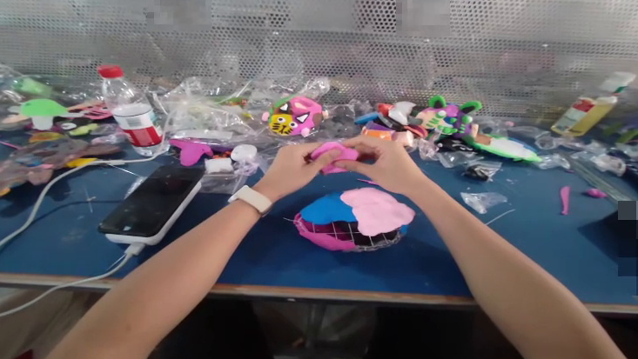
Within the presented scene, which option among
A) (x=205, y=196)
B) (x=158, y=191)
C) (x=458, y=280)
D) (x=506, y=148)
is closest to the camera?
(x=458, y=280)

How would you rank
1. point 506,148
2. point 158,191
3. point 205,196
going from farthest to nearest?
point 506,148
point 205,196
point 158,191

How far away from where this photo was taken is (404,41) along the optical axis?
1015 mm

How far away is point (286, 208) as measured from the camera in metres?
0.452

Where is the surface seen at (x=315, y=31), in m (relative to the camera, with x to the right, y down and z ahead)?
(-0.013, -0.834, 1.085)

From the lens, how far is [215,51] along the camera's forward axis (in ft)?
3.391

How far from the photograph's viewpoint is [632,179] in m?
0.579

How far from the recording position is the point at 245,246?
39.2 centimetres

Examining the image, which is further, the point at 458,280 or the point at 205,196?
the point at 205,196

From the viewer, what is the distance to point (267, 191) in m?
0.390

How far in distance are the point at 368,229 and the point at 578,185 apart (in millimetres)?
485

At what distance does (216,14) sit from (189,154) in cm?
108.0

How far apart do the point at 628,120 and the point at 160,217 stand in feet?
3.394

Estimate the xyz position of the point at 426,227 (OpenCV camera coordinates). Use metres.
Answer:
(0.152, 0.089, 0.400)

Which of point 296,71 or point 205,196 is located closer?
point 205,196

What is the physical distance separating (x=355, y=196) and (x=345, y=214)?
0.039 metres

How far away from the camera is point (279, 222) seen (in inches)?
16.59

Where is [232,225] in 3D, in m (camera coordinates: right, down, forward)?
(-0.112, 0.077, 0.364)

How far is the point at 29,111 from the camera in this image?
0.609m

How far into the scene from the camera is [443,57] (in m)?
0.975

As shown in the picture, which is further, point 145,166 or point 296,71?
point 296,71

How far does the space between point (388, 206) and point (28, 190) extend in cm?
56.5

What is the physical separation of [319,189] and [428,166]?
25.4cm
